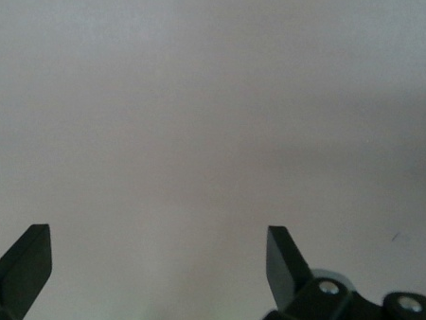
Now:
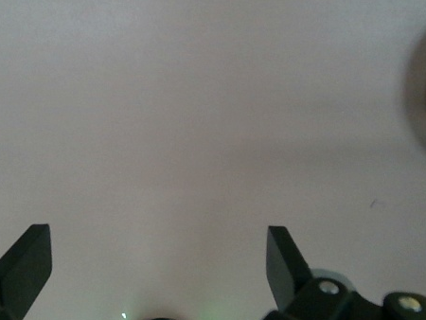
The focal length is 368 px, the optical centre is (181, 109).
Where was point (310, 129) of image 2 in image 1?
[331, 156]
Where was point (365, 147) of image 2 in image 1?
[389, 178]
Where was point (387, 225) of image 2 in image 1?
[408, 261]
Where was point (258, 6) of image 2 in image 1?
[284, 27]
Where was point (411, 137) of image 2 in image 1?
out of view
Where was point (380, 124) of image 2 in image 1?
[406, 155]
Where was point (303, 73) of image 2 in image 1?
[327, 98]
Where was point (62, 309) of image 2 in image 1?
[70, 316]
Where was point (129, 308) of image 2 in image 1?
out of view
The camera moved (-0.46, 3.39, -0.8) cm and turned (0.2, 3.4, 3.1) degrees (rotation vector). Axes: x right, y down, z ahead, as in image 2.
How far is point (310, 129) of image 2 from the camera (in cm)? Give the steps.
Same point in image 1: (331, 156)
Lens distortion: small
Without the rotation = (331, 156) rotated by (-0.2, -3.4, -3.1) degrees = (308, 149)
Parallax in y = 149 − 129 = 20 px
Pixels from centre = 149 − 109 = 40 px
Depth = (focal length × move down − pixels from centre × move ahead) / parallax = (368 × 3.39 − 40 × (-0.8)) / 20 = (1247.52 − (-32)) / 20 = 1279.52 / 20 = 64.0 cm
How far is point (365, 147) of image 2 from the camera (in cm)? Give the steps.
Same point in image 1: (389, 178)
Lens distortion: small
Without the rotation = (389, 178) rotated by (-0.2, -3.4, -3.1) degrees = (365, 167)
Parallax in y = 167 − 147 = 20 px
Pixels from centre = 167 − 109 = 58 px
Depth = (focal length × move down − pixels from centre × move ahead) / parallax = (368 × 3.39 − 58 × (-0.8)) / 20 = (1247.52 − (-46.4)) / 20 = 1293.92 / 20 = 64.7 cm
